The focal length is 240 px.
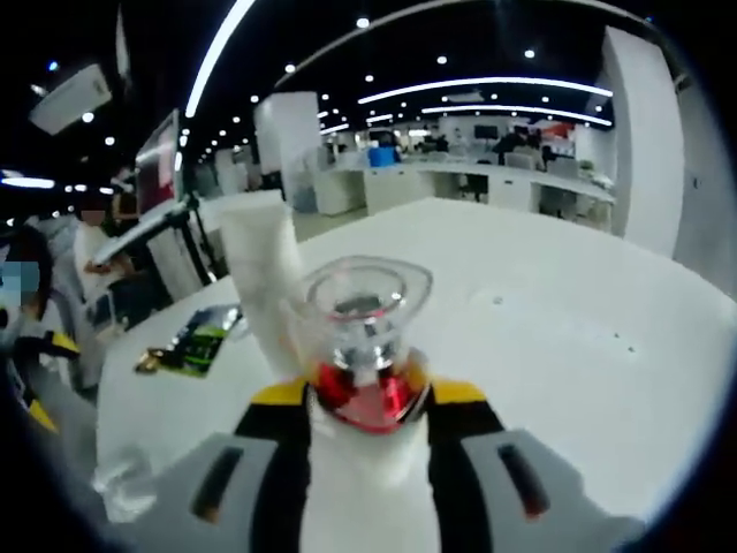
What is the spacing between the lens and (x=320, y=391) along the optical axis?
0.085 m

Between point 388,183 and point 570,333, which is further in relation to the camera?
point 388,183

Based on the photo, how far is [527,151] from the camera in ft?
8.495

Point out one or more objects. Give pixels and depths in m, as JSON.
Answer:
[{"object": "white bottle", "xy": [261, 256], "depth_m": 0.096}, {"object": "packet", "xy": [196, 341], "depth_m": 0.283}, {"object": "tall tube", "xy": [271, 288], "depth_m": 0.100}]

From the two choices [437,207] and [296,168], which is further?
[296,168]

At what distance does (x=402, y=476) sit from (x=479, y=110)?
5.964m

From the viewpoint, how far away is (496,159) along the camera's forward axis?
8.579ft

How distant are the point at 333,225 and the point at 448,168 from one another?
5.714ft

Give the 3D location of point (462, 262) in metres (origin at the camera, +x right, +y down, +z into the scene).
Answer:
(0.168, -0.023, 0.413)

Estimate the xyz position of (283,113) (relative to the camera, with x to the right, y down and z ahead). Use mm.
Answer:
(-1600, -3024, 3580)

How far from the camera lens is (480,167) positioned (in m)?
2.345

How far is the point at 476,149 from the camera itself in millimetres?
4411

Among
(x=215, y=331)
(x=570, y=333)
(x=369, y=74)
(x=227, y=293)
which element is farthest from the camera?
(x=369, y=74)

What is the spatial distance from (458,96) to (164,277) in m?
6.062

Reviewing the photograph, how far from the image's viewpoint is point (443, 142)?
480.2 centimetres

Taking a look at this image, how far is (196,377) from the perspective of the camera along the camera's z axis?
0.226 meters

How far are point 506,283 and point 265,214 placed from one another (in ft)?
1.172

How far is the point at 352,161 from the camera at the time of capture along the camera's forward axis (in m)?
3.101
